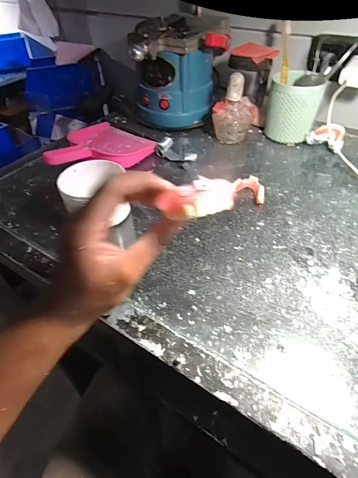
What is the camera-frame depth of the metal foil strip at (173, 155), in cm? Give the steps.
Opposite edges: (155, 150), (197, 155)
Real span across the line of sight ≈ 7.8 cm
Span in the image = √((197 − 155)² + (155 − 150)²) = 42 px
Focal length ≈ 300 px
Distance = focal length × real span ÷ span in the image = 300 × 7.8 ÷ 42 = 55.7 cm
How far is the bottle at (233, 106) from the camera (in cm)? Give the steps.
Opposite edges: (230, 75), (243, 140)
Real span across the line of sight ≈ 12.6 cm
Span in the image = √((243 − 230)² + (140 − 75)²) = 66 px
Distance = focal length × real span ÷ span in the image = 300 × 12.6 ÷ 66 = 57.3 cm
